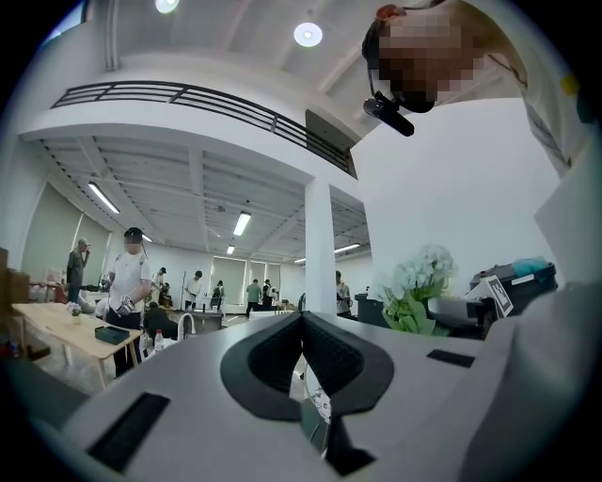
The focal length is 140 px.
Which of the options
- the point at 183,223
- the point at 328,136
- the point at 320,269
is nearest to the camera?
the point at 320,269

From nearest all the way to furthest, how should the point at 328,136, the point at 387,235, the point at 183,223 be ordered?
the point at 387,235 < the point at 183,223 < the point at 328,136

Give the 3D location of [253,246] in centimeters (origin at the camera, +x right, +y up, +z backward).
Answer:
(-170.5, -12.2, -512.5)

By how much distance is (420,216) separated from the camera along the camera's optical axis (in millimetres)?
1387

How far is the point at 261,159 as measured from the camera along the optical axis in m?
1.385

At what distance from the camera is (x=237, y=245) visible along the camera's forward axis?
199.14 inches

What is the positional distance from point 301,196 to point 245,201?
1.070 meters

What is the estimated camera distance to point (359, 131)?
338.1 centimetres

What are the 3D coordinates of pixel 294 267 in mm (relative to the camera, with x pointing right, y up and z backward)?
(-180, -957, -5387)

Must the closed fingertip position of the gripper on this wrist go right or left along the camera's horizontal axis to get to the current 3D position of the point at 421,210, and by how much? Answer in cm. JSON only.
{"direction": "right", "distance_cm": 145.8}

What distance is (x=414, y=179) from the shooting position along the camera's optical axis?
1.468 metres

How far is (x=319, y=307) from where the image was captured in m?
1.213

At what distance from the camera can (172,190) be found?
1859 mm

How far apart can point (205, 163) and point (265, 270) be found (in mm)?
3985

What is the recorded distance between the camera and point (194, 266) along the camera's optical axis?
4.689 m

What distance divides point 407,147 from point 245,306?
20.894 feet

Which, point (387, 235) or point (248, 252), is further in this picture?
point (248, 252)

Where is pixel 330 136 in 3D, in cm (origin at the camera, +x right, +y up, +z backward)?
(115.5, 394.6, -451.8)

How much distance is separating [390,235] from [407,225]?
259 millimetres

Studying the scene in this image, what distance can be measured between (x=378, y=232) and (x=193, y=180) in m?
2.722

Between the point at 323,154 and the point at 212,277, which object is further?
the point at 212,277

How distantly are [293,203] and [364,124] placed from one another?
4.364 metres

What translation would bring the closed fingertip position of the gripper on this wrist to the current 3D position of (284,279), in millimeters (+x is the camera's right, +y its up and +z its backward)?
(-554, -1265, -4949)

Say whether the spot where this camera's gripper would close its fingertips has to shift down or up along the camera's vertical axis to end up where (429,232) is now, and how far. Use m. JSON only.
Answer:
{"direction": "up", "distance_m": 0.166}

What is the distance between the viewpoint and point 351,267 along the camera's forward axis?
5.028 metres

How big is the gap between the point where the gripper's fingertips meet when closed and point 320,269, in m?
1.239
